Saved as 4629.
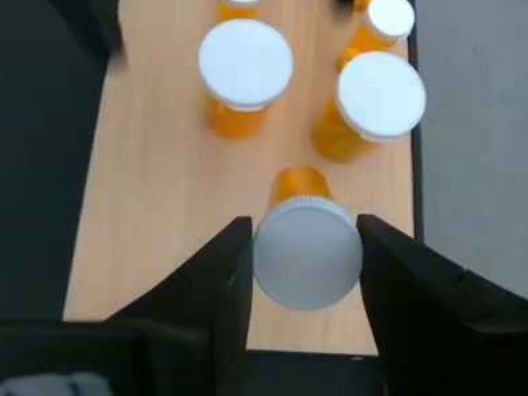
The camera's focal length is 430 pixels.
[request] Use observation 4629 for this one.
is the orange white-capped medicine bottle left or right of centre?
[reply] right
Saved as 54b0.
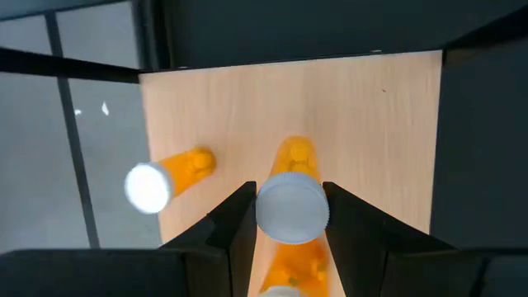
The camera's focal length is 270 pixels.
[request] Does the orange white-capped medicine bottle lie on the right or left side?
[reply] left
